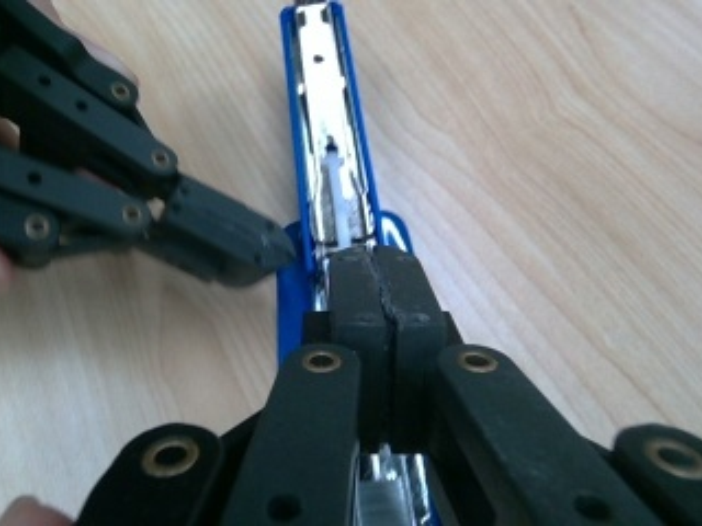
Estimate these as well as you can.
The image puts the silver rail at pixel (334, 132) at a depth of 0.164m.
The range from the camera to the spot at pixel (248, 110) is 0.212m.
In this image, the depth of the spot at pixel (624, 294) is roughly 0.172m.
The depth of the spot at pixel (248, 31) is 0.232m.
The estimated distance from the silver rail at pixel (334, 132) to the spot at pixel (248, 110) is 0.066m.
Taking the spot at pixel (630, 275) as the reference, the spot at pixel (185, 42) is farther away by 0.056m.
